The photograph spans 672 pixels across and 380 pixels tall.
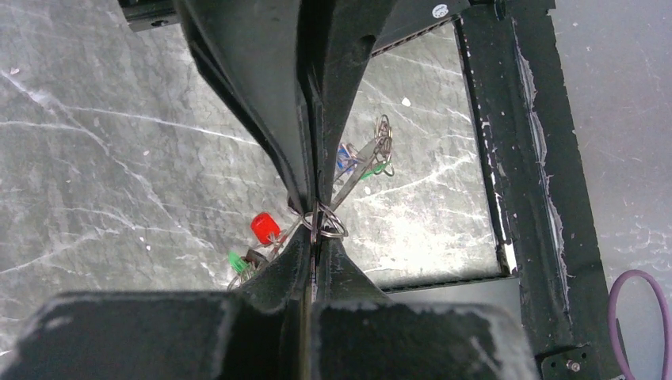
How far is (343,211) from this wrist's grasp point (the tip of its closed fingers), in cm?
21.4

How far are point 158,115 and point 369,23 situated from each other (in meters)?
0.316

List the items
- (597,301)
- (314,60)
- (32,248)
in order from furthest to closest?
(597,301) > (32,248) > (314,60)

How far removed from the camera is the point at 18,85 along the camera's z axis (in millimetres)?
321

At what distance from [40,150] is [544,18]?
0.559m

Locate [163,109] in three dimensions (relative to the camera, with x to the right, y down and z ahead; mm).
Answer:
(-171, -83, 340)

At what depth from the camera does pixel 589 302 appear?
0.398 metres

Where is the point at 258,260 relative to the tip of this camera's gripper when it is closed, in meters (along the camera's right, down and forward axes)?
(-0.071, 0.052, 0.197)

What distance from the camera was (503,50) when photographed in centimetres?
39.3

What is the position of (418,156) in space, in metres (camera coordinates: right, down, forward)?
(0.092, -0.039, 0.377)

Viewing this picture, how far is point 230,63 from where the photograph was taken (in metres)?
0.077

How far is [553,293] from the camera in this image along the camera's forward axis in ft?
1.292

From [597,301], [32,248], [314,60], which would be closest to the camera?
[314,60]

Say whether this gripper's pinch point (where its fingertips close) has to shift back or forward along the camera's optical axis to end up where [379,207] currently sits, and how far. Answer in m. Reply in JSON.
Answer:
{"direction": "forward", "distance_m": 0.220}

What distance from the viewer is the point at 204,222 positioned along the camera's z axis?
0.342 meters

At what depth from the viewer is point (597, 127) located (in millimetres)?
408

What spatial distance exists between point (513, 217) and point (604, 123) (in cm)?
16.5

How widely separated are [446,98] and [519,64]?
0.327 ft

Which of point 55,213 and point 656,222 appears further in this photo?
point 656,222

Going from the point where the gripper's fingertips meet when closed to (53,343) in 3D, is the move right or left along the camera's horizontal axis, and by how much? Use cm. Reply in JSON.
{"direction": "left", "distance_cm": 2.0}

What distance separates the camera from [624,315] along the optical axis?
1.335 ft

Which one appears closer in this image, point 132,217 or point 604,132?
point 132,217

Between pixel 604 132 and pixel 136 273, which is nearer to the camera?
pixel 136 273

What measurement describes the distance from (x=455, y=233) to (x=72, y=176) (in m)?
0.396

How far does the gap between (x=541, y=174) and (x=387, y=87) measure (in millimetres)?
207

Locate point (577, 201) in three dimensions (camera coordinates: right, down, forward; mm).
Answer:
(286, 11, 399)

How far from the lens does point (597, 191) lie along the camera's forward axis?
405mm
